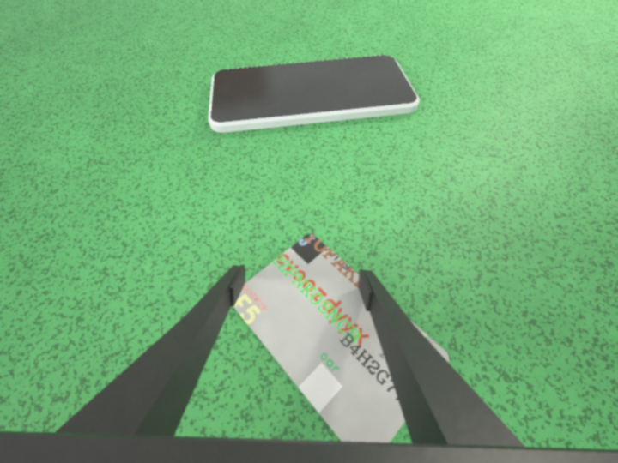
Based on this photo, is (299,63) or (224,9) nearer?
(299,63)

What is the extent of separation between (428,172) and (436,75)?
0.116 metres

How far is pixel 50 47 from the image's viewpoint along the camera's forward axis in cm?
27.2

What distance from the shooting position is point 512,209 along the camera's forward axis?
157 millimetres

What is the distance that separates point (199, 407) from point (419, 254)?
119mm

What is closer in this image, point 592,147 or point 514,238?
point 514,238

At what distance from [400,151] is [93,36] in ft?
1.082

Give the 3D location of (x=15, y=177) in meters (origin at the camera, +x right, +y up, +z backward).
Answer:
(-0.188, 0.035, -0.178)

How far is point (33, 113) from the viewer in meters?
0.214

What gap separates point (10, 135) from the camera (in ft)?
0.658

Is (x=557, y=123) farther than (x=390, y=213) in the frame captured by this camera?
Yes

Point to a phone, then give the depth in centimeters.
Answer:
(309, 93), 20.7 centimeters

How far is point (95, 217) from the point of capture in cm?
15.9

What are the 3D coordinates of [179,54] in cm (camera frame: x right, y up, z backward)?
(-12.0, 16.5, -26.0)

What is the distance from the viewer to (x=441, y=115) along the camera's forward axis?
0.668ft

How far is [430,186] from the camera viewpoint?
167 mm

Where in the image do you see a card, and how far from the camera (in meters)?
(325, 339), 0.120 meters

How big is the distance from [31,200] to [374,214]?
0.204m

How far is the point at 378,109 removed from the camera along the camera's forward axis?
0.647ft
